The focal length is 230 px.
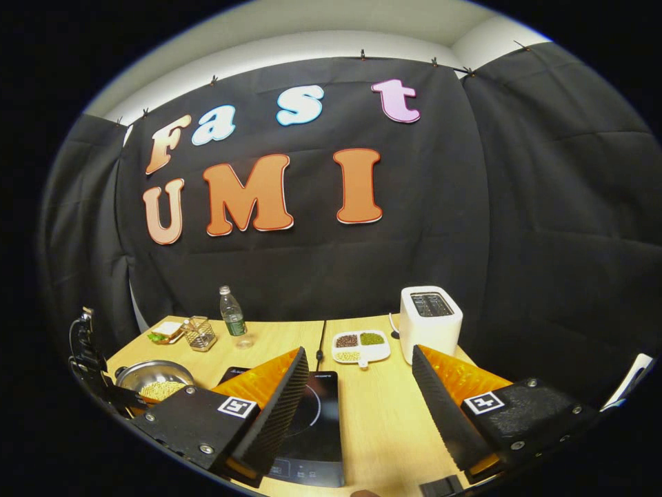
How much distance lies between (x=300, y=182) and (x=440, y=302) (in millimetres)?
615

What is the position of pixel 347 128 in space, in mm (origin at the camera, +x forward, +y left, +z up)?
(699, -48, 506)

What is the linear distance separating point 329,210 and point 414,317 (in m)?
0.50

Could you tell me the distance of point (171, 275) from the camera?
31.57 inches

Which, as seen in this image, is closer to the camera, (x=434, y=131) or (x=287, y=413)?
(x=287, y=413)

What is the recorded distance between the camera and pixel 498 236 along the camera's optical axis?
2.288 ft

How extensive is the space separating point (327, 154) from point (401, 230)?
415 millimetres

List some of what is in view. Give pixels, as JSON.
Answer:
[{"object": "pot", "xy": [155, 375]}]

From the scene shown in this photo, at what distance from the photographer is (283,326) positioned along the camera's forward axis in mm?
733

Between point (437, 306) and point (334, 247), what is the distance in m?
0.44

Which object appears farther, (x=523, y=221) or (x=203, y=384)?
(x=523, y=221)

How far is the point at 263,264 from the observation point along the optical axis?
78.8 cm

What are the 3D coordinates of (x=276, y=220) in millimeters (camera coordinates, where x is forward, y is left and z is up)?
(759, 193, 112)

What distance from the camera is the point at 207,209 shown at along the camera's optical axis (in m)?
0.75

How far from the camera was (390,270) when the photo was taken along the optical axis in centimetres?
78.7

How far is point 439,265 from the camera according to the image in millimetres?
780

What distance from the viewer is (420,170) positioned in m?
0.72

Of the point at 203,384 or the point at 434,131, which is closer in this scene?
the point at 203,384
